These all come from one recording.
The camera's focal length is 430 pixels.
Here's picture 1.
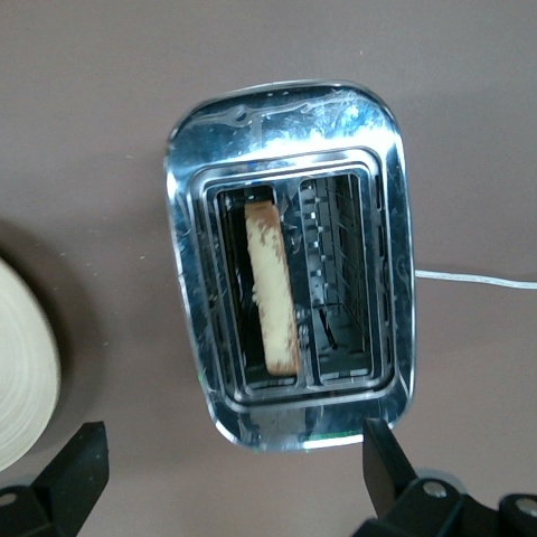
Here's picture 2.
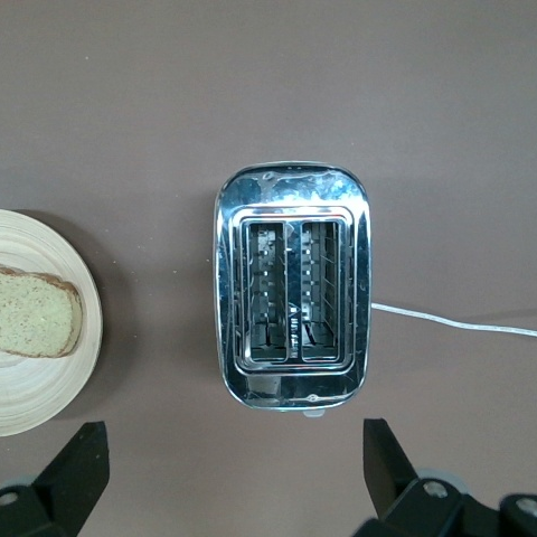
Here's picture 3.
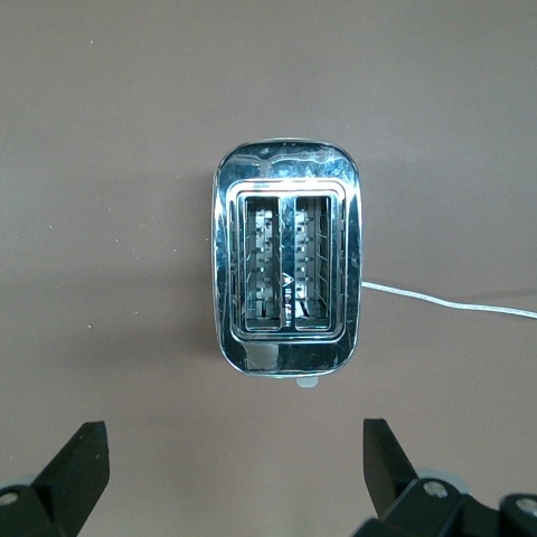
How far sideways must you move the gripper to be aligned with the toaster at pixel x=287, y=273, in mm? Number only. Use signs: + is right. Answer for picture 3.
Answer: +38
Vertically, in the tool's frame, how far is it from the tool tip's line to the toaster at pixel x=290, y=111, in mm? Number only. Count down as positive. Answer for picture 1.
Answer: -142
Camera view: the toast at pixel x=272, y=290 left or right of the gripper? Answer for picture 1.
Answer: right
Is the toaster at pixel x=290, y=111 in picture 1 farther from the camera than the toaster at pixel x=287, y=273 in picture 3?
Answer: Nope
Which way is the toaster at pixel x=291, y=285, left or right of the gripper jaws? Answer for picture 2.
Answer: right
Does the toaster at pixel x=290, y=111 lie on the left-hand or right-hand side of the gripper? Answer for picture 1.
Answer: right
